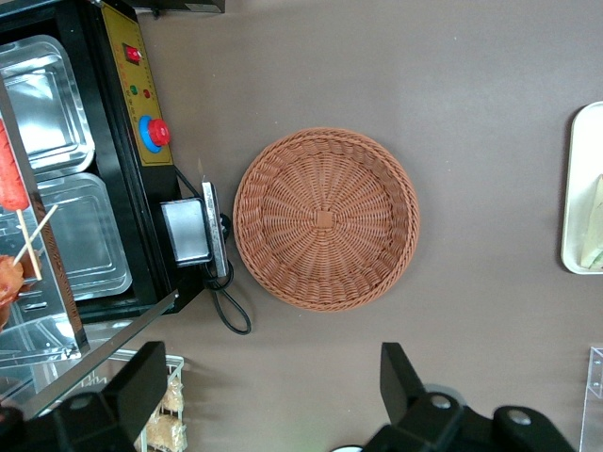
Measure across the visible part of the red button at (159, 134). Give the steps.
Real span ≈ 4.0 cm
Edges: (154, 119), (163, 145)
Apparent span = sqrt((163 - 154)^2 + (145 - 119)^2) = 28 px
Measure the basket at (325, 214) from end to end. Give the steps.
Real span ≈ 28.9 cm
Edges: (234, 219), (418, 219)
Apparent span = 418 - 234 = 184 px
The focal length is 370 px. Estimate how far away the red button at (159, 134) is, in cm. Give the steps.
Distance from the camera = focal length * real span / apparent span = 370 * 4.0 / 28 = 52.9 cm
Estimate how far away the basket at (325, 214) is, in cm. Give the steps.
Distance from the camera = focal length * real span / apparent span = 370 * 28.9 / 184 = 58.1 cm
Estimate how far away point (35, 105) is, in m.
0.53
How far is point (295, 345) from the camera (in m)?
0.68
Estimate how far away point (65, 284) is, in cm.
42.2
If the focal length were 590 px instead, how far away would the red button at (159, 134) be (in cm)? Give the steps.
Distance from the camera = focal length * real span / apparent span = 590 * 4.0 / 28 = 84.3 cm
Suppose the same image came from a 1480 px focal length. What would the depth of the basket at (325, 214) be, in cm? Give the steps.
Distance from the camera = focal length * real span / apparent span = 1480 * 28.9 / 184 = 232.5 cm
